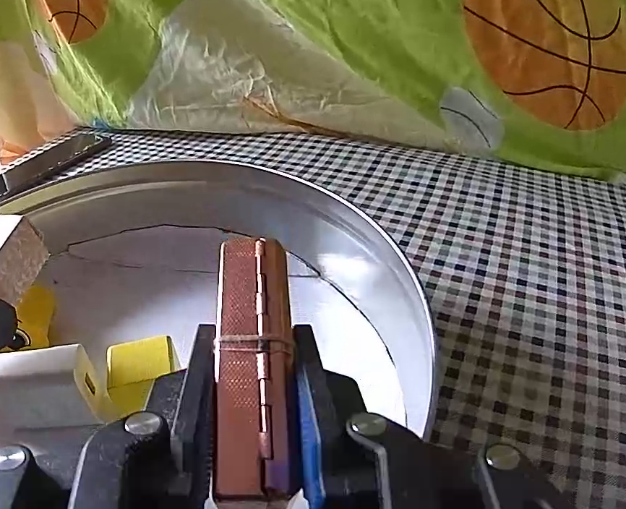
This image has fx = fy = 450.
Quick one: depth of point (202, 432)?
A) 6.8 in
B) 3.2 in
B
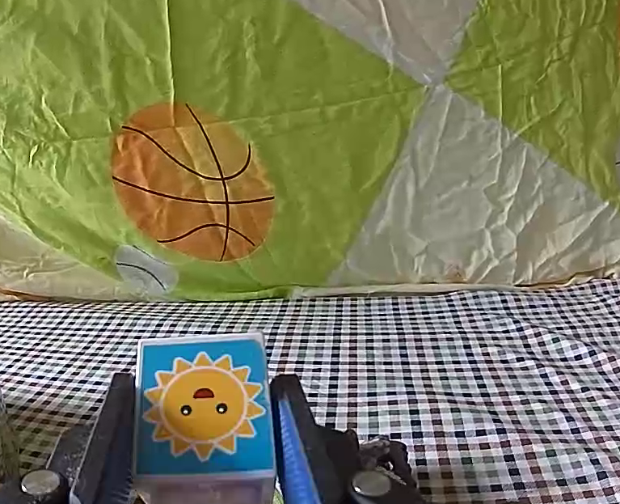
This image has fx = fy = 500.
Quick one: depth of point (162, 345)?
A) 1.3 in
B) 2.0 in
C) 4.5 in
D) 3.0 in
C
